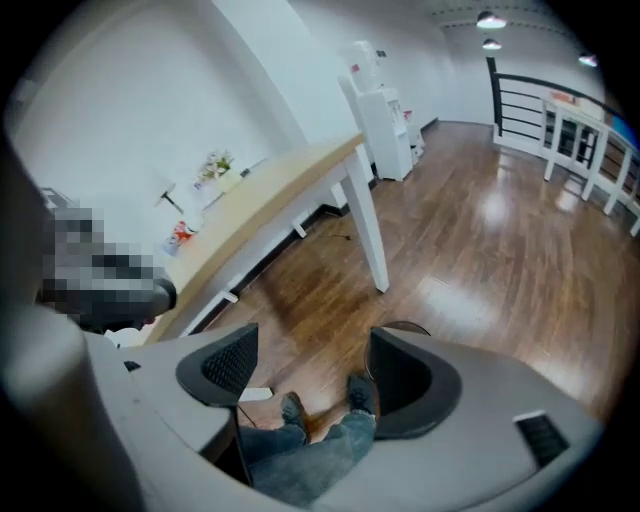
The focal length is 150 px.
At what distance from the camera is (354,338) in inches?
28.43

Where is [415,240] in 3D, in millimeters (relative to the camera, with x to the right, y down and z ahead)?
(646, -100, 881)

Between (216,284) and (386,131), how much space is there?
5.141 ft

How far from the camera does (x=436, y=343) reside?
0.052 m

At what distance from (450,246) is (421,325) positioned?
1.692ft

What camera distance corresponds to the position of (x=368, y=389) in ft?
1.637

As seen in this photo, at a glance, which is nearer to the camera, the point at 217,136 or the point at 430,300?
the point at 430,300

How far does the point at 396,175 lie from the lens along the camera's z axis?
1288 mm

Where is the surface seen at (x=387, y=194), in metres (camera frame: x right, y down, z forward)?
(0.656, -0.567, 1.264)

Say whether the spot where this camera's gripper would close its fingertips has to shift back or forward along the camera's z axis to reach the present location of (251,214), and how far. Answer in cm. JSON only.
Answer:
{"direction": "forward", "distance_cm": 12.3}

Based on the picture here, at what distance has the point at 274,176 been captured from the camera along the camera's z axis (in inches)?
13.24

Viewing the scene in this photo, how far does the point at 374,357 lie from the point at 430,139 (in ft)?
9.431

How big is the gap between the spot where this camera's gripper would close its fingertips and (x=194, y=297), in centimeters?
23.1

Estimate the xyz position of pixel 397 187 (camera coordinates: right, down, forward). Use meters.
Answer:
(0.766, -0.646, 1.257)

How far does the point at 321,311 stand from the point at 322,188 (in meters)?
0.777

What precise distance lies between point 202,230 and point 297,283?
0.816 metres

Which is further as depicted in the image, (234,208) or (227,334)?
(234,208)

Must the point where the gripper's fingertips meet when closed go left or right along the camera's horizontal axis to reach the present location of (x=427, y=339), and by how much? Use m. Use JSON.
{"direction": "right", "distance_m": 0.060}

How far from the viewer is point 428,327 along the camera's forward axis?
58.3 centimetres

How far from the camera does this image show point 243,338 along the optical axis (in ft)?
0.224

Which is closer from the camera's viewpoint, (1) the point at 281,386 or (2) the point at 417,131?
(1) the point at 281,386

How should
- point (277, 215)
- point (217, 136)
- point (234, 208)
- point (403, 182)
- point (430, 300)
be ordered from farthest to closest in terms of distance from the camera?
point (403, 182), point (217, 136), point (430, 300), point (234, 208), point (277, 215)

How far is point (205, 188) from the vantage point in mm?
825

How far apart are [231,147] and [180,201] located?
510 millimetres

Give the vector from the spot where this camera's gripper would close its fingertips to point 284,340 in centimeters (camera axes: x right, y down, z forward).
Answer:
(-19.9, 49.5, 78.5)

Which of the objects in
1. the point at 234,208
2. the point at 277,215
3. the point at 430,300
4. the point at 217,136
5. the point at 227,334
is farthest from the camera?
the point at 217,136

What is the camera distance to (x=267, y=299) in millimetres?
1173
